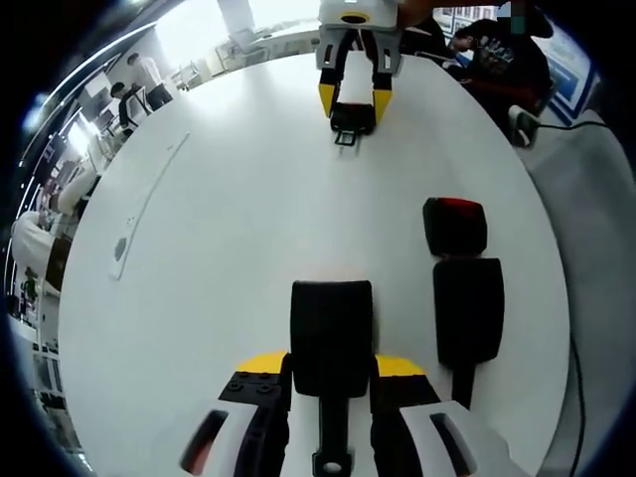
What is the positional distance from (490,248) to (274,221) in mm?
197

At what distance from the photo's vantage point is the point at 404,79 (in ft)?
0.92

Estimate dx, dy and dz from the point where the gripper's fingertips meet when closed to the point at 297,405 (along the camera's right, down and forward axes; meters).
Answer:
(-0.025, 0.052, 0.005)

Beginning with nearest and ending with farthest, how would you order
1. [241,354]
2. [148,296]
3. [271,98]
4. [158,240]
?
[241,354]
[148,296]
[158,240]
[271,98]

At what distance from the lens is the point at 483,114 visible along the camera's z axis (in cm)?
22.9

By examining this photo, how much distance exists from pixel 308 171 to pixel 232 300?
14.0cm

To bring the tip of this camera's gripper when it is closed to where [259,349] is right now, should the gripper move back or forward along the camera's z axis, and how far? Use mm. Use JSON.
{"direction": "forward", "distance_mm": 24}

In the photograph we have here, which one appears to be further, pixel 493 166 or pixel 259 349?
pixel 493 166

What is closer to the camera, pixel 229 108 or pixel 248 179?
pixel 248 179

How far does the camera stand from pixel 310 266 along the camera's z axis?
160 millimetres

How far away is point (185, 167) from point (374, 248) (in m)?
0.28

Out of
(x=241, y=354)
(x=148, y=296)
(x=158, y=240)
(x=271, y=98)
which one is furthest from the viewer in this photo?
(x=271, y=98)

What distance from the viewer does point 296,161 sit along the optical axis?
0.20 metres

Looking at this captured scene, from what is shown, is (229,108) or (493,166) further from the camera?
(229,108)

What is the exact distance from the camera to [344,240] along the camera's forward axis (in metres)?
0.17

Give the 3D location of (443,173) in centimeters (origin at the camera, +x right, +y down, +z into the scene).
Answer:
(12.0, -8.2, 18.2)

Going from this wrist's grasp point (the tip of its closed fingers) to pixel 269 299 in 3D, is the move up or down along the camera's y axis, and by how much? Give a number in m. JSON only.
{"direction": "up", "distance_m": 0.023}

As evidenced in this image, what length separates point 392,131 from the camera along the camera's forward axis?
0.21 metres

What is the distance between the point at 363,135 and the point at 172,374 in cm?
32.1

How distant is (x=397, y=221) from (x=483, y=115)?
0.30 m

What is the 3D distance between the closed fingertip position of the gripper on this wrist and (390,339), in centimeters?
4.4

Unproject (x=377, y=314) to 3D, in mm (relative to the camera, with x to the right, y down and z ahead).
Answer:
(35, 44, 141)

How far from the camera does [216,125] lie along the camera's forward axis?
269 mm

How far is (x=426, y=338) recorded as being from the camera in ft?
0.43

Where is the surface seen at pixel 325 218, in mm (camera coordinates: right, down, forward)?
(-1, -29, 174)

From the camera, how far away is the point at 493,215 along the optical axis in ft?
0.52

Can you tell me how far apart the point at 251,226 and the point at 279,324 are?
90 mm
